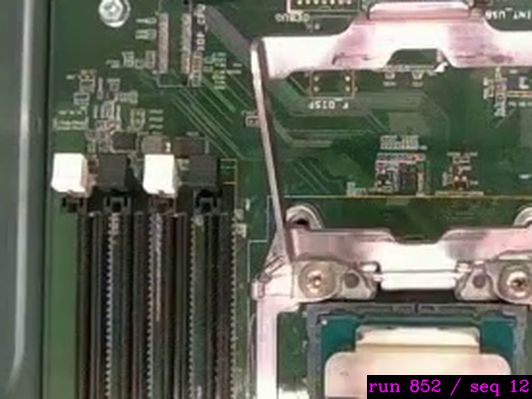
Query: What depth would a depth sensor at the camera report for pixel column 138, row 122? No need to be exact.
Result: 19 centimetres
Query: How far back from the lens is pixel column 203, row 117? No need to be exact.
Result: 19 centimetres
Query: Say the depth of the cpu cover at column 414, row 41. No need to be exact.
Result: 17 centimetres
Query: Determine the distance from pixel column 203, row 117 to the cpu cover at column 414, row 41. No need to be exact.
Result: 5 centimetres
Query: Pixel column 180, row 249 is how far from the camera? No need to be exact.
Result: 19 centimetres
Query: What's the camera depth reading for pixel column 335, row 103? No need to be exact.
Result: 18 centimetres
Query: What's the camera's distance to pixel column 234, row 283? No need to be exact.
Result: 19 centimetres
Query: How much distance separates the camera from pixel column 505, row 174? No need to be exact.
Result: 18 centimetres
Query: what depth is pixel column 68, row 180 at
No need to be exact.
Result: 18 centimetres
